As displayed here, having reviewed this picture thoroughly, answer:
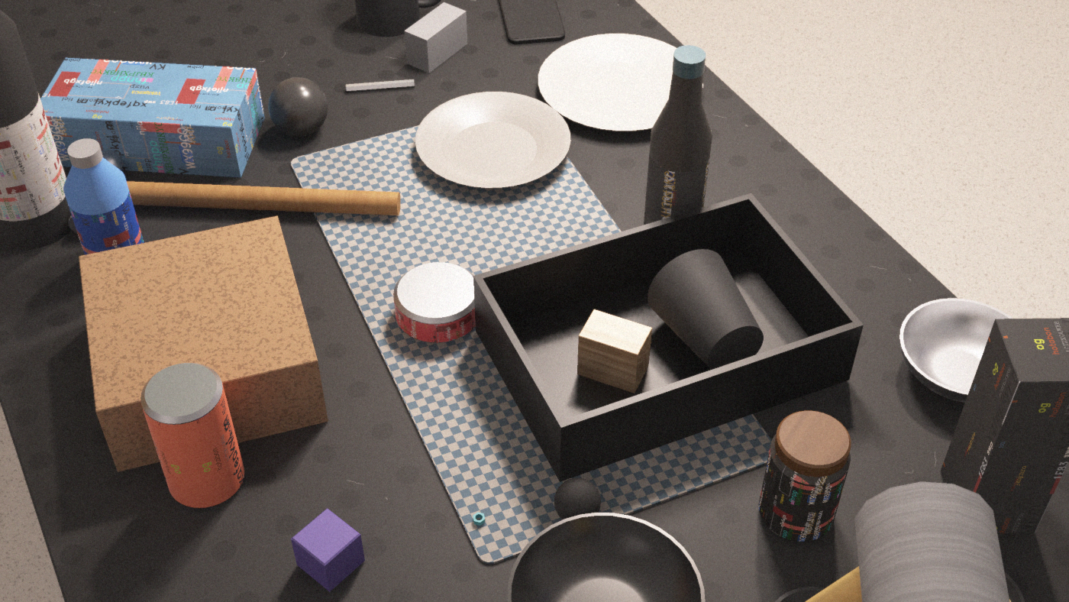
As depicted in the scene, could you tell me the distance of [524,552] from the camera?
1057 mm

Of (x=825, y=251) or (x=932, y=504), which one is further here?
(x=825, y=251)

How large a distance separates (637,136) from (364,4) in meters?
0.392

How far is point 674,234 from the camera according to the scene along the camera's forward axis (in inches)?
50.79

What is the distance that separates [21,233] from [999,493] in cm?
97.8

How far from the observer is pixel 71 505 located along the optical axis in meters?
1.130

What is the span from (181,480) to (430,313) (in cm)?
28.2

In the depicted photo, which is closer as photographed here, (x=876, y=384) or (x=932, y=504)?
(x=932, y=504)

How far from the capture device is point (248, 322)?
117.0 centimetres

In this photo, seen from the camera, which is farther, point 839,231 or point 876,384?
point 839,231

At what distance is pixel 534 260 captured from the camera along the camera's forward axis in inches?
48.69

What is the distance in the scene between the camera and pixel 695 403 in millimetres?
1151

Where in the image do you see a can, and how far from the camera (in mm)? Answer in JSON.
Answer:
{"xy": [193, 434], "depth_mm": 1056}

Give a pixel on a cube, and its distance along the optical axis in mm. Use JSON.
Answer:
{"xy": [328, 549], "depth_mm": 1051}

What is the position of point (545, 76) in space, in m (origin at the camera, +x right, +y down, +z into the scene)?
(0.013, -0.268, 1.553)

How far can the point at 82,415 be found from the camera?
1201 mm

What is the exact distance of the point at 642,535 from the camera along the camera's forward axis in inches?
42.49

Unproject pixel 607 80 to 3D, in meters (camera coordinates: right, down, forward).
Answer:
(0.088, -0.265, 1.567)

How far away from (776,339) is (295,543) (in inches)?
19.74
